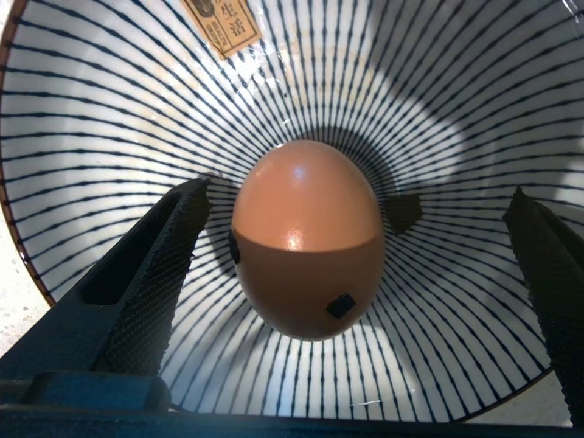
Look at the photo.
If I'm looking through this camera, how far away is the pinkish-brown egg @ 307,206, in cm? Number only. 9.7
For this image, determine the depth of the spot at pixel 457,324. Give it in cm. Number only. 14.6
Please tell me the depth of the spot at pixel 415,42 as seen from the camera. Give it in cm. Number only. 11.0
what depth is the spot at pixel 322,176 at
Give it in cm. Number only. 9.8
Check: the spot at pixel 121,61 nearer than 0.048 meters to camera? no
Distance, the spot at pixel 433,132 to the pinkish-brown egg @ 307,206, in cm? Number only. 5.3
